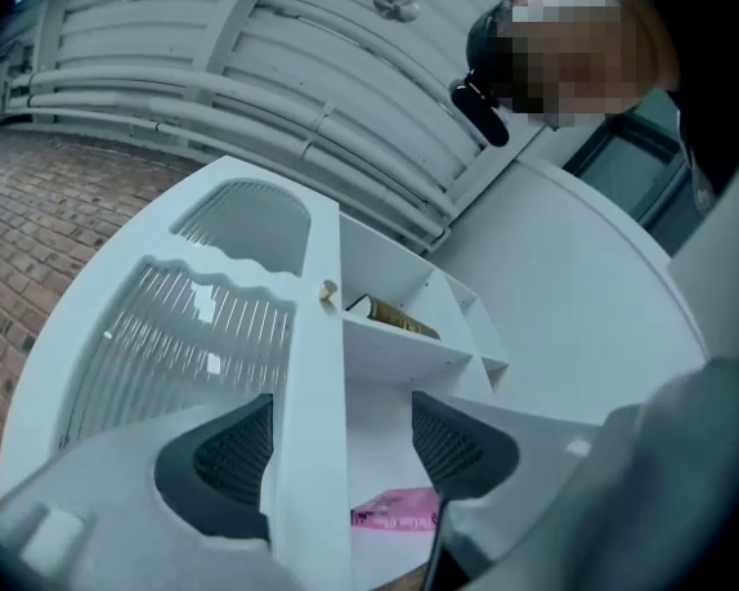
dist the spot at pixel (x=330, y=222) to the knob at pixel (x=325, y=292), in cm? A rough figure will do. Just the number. 21
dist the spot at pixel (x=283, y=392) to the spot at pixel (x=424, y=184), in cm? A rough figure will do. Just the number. 119
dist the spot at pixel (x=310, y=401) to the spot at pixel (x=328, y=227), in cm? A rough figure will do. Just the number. 31
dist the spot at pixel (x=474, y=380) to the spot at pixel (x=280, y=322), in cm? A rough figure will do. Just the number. 47
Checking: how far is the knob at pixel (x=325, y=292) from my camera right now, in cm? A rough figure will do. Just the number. 24
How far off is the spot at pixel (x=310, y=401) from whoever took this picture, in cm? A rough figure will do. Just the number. 16
